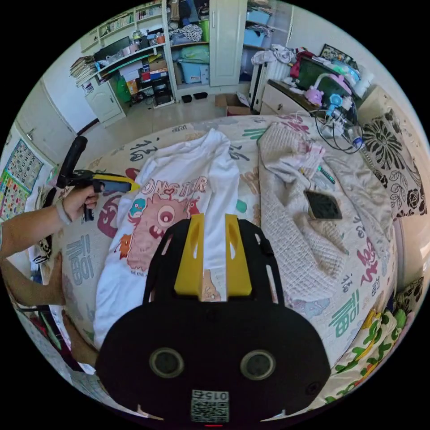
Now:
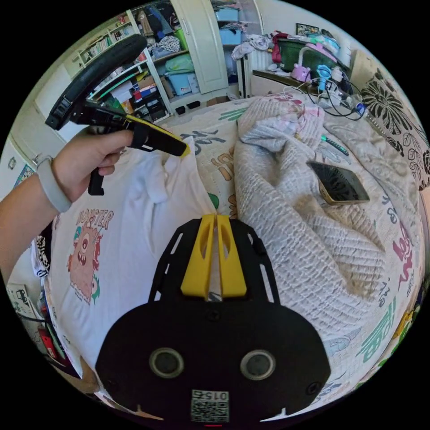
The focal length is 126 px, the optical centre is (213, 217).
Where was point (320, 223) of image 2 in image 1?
[305, 230]
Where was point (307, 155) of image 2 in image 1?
[305, 185]
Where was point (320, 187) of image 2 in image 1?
[309, 208]
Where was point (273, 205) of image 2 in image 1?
[285, 219]
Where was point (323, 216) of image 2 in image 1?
[308, 226]
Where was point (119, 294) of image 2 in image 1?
hidden
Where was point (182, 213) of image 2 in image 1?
[223, 214]
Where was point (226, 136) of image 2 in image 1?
[249, 154]
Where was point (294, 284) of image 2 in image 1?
[291, 261]
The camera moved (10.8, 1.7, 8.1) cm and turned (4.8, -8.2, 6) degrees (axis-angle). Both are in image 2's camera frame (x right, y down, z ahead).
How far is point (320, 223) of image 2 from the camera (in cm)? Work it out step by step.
Same point in image 1: (305, 230)
Lens distortion: too large to triangulate
Estimated depth ≈ 11.4 cm
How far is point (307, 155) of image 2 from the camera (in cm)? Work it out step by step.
Same point in image 1: (305, 185)
Lens distortion: too large to triangulate
Estimated depth ≈ 16.4 cm
